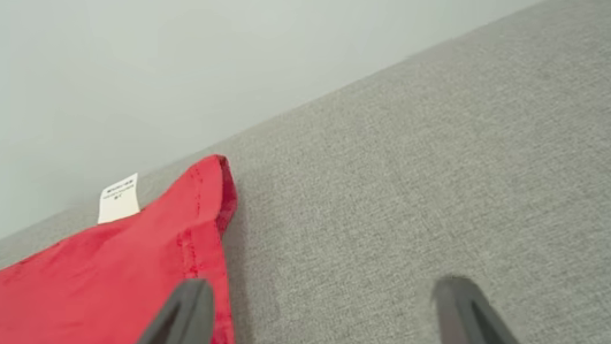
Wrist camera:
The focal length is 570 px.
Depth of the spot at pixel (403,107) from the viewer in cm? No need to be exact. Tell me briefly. Somewhere near 34 centimeters.
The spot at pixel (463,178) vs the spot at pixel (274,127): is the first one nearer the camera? Yes
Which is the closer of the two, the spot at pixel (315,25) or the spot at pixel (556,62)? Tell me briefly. The spot at pixel (556,62).
